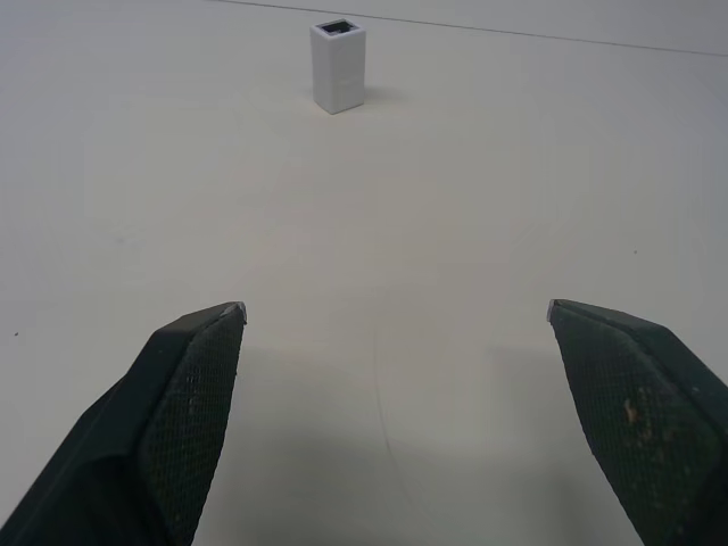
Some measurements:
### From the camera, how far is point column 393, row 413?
0.119 m.

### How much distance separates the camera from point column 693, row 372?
0.064 m.

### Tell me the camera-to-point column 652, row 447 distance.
0.066 m.

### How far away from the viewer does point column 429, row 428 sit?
0.116 m.

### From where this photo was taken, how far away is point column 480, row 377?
0.124 m.

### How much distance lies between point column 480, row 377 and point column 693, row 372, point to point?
0.063 m.

